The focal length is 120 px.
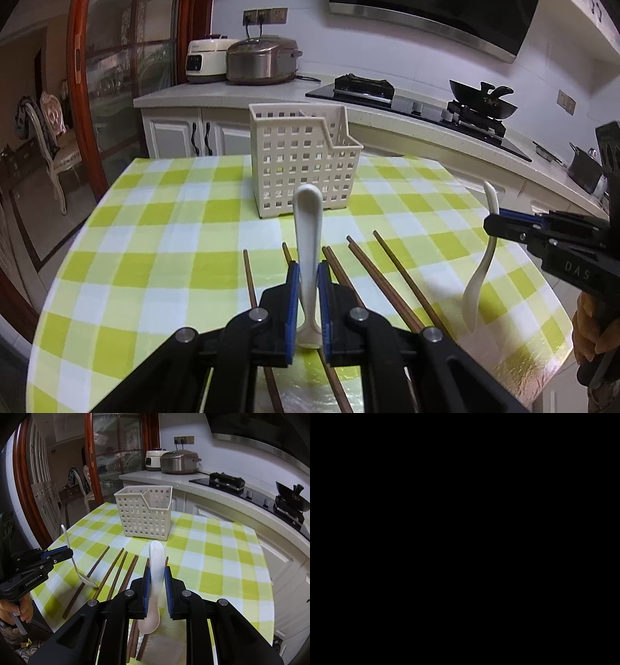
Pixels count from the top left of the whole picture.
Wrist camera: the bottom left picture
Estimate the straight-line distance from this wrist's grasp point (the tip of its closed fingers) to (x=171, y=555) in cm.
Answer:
19.3

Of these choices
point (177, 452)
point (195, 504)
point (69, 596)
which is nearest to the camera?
point (69, 596)

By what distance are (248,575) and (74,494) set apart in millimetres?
5862

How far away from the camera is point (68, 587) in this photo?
0.24 metres

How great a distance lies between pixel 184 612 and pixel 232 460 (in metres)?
1.14

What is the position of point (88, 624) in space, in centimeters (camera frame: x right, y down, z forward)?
(-3.6, 4.5, 4.5)

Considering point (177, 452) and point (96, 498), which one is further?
point (96, 498)

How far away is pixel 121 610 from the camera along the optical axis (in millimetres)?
62

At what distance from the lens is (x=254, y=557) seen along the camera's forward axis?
0.929ft

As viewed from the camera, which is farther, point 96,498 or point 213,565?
point 96,498

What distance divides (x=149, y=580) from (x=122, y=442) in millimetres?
1474

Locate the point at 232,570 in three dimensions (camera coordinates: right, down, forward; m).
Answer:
(0.200, 0.076, 0.261)

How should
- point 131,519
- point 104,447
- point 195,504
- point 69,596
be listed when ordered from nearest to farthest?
1. point 69,596
2. point 131,519
3. point 195,504
4. point 104,447

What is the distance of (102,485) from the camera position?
1105mm

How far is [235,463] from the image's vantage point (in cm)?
67.5

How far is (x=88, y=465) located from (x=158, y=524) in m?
1.13

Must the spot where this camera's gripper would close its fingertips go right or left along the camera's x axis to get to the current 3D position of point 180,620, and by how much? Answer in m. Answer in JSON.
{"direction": "right", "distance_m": 0.044}

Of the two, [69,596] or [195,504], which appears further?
[195,504]

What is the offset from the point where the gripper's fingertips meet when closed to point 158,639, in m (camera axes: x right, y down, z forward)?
(0.003, 0.138, 0.030)

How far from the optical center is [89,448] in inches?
29.69

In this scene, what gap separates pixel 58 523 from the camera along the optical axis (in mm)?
2024

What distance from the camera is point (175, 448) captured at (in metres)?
1.02

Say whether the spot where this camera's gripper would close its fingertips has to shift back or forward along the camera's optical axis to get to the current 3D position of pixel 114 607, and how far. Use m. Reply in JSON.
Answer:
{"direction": "back", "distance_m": 0.065}

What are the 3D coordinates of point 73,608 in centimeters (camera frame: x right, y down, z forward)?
(-19.2, 15.6, 19.4)

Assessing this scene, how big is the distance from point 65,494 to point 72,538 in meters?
5.47

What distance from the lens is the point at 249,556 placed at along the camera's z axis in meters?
0.29

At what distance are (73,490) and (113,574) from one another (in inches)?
229.51
